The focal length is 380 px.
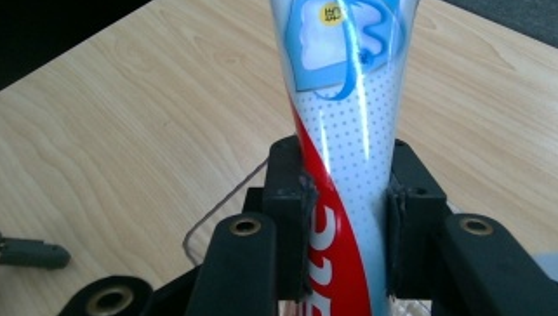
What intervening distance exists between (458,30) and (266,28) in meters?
0.193

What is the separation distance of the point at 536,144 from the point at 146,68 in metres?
0.363

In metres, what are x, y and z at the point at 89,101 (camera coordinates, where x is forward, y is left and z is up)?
(0.383, 0.187, 0.056)

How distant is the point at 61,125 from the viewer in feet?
1.216

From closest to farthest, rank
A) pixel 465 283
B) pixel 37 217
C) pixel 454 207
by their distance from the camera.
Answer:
pixel 465 283, pixel 454 207, pixel 37 217

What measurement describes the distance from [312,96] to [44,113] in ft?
1.282

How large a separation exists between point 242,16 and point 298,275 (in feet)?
1.267

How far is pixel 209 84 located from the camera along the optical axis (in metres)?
0.368

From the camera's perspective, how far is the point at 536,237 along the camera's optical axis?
0.788ft

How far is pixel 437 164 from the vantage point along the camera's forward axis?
0.921ft

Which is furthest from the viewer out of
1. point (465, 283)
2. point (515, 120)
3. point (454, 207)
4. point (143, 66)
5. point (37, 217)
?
point (143, 66)

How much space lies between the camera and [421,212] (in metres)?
0.073

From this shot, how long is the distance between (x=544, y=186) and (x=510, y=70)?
0.376 ft

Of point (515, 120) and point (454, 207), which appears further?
point (515, 120)

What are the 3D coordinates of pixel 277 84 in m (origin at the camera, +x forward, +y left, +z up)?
(0.351, 0.001, 0.069)

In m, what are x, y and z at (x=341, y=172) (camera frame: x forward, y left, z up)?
(0.077, -0.013, -0.003)

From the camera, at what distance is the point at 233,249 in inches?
2.56

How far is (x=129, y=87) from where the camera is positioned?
0.384 meters

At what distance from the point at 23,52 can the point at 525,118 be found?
0.654 m

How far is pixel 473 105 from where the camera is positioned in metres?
0.303

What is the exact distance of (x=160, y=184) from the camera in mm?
314

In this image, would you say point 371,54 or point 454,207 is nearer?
point 371,54

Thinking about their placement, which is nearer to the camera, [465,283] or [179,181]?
[465,283]
